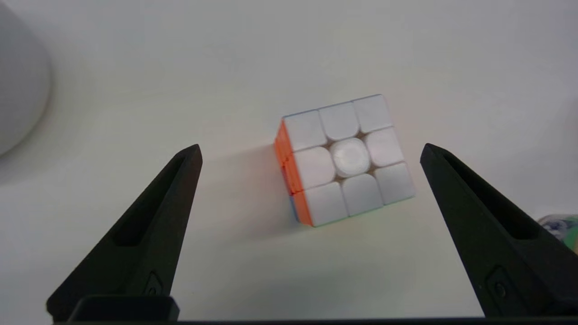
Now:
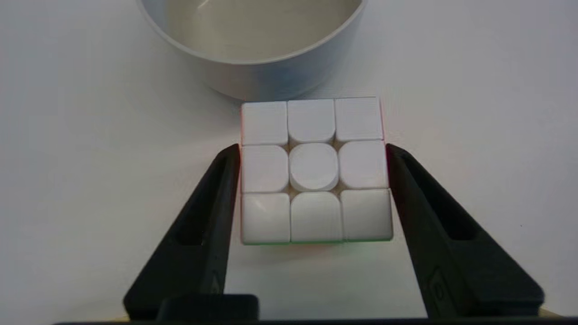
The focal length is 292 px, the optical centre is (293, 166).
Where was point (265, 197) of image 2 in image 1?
moved
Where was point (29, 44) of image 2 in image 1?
out of view
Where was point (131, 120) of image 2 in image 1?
out of view
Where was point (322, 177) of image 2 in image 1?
moved
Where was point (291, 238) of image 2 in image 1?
moved
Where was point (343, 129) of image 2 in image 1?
moved
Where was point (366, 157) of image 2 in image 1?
moved
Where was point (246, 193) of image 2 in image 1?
moved
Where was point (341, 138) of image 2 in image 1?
moved
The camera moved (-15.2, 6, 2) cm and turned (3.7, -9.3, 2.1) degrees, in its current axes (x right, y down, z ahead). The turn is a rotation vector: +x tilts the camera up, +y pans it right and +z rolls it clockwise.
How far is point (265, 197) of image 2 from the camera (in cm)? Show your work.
In image 1: it moved, so can't triangulate
Depth ≈ 11.2 cm
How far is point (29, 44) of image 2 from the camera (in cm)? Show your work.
In image 1: out of view, so can't triangulate
Depth ≈ 20.0 cm
